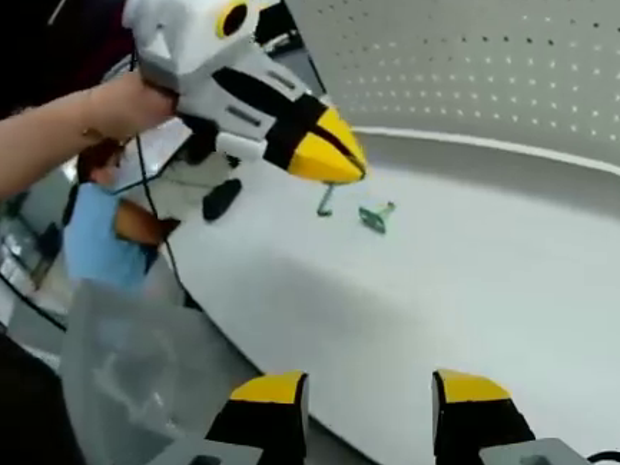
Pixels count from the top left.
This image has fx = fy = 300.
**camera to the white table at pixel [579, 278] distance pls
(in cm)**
18.2 centimeters.

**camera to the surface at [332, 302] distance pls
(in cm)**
29.9 centimeters.

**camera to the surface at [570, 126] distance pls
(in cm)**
23.2 centimeters.

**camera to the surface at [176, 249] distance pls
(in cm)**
54.2 centimeters.

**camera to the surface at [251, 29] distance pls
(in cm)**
17.0 centimeters.

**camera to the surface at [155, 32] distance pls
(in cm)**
13.1 centimeters.

